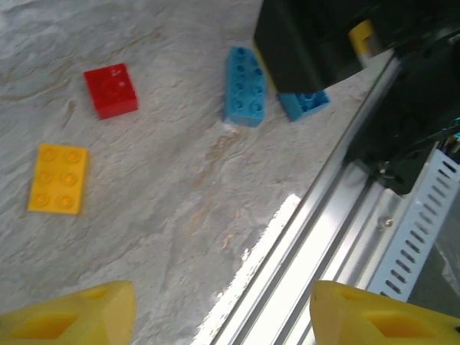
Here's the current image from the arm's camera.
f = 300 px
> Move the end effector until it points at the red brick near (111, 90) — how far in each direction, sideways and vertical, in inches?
Left by 3.3 inches, up by 1.5 inches
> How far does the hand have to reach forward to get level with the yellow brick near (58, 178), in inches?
4.7 inches
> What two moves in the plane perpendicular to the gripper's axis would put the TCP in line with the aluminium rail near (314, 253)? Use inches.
Right by 3.1 inches, down by 3.7 inches
